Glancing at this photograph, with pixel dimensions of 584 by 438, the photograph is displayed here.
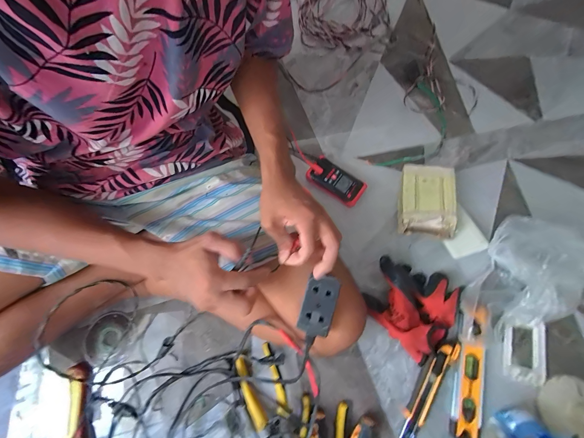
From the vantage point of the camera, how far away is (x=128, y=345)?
45.9 centimetres

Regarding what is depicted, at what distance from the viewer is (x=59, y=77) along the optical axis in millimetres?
208

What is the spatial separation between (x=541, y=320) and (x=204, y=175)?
62.4 cm

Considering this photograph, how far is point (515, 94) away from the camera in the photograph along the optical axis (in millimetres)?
595

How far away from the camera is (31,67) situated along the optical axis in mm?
194

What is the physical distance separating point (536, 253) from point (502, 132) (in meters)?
0.343

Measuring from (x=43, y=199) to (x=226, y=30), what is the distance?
1.023 feet

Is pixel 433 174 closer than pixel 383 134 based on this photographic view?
Yes

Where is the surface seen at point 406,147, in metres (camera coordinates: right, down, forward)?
(0.260, -0.164, 0.576)

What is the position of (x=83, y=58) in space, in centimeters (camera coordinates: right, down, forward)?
(-16.7, -12.9, 20.2)

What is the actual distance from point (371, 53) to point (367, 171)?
323mm

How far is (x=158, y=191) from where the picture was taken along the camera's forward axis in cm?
37.8

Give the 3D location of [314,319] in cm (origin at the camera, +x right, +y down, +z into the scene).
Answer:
(2.9, 13.0, 32.6)

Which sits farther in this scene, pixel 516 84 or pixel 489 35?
pixel 489 35

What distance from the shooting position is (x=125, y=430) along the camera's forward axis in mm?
412

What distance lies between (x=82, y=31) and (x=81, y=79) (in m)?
0.040

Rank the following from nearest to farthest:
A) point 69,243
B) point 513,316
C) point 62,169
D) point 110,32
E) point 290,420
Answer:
point 110,32 → point 69,243 → point 62,169 → point 290,420 → point 513,316

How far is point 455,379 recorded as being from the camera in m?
0.426

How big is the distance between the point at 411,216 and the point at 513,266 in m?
0.181

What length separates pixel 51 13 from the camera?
0.563 feet

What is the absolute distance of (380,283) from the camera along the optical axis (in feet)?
1.563

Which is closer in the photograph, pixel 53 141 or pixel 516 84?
pixel 53 141

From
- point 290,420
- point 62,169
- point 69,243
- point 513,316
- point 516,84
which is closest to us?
point 69,243
